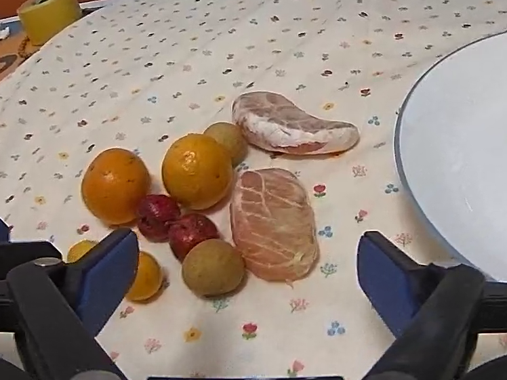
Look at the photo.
Prompt: Hmm, which would you say is smaller in real life, the peeled pomelo segment near (x=274, y=234) or the brown fruit near (x=214, y=267)?
Response: brown fruit

Prompt: To reach the floral cloth near (x=157, y=66), which is stationary, would the peeled citrus segment near (x=274, y=124) move closer to the camera or farther from the camera?
Response: farther

Prompt: quick one: in the image, would the floral cloth near (x=157, y=66) go down or up to get to the brown fruit near (x=214, y=267)?
Response: down

Prompt: Assuming the brown fruit near (x=214, y=267) stays put, should the peeled citrus segment near (x=274, y=124) be carried down or up in the picture to reach it?
Response: down

